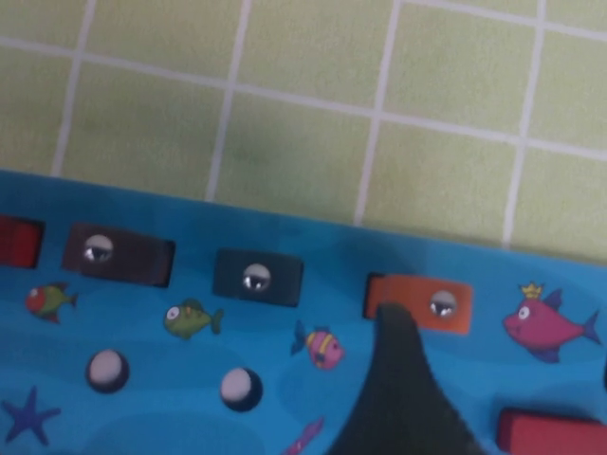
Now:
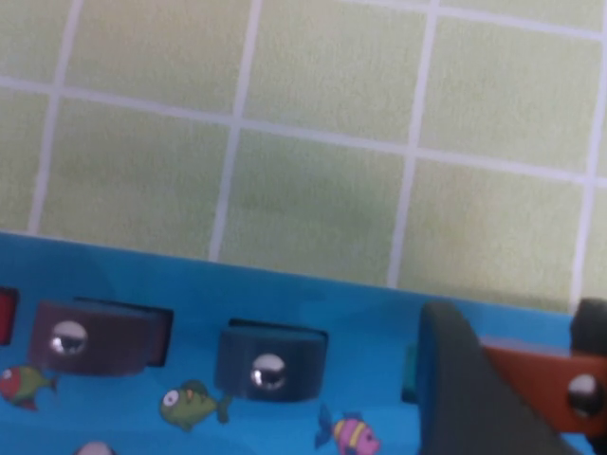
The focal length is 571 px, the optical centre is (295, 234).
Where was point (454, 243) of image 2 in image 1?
[410, 191]
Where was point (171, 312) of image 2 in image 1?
[173, 243]
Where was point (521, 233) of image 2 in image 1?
[464, 184]
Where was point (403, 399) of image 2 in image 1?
[363, 316]
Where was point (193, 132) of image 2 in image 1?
[194, 93]
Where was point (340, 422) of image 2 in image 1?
[312, 334]
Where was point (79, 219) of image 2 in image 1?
[96, 164]
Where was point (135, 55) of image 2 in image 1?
[145, 27]
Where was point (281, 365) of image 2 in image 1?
[266, 272]
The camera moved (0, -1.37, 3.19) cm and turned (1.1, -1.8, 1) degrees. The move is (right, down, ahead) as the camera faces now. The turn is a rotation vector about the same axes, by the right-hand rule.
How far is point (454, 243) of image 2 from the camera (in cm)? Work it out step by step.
Same point in image 1: (410, 191)
Lens distortion: small
Without the rotation = (410, 191) rotated by (-1.1, 1.8, -1) degrees = (428, 200)
Disparity in y = 200 − 243 = -43 px
Pixels from centre = 200 − 234 = -34 px
Depth = (focal length × move down − pixels from centre × move ahead) / disparity = (571 × (-1.37) − (-34) × 3.19) / (-43) = (-782.27 − (-108.46)) / (-43) = -673.81 / (-43) = 15.7 cm
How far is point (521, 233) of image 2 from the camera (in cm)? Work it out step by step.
Same point in image 1: (464, 184)
Lens distortion: small
Without the rotation = (464, 184) rotated by (-1.1, 1.8, -1) degrees = (483, 191)
Disparity in y = 191 − 233 = -42 px
Pixels from centre = 191 − 234 = -43 px
Depth = (focal length × move down − pixels from centre × move ahead) / disparity = (571 × (-1.37) − (-43) × 3.19) / (-42) = (-782.27 − (-137.17)) / (-42) = -645.1 / (-42) = 15.4 cm
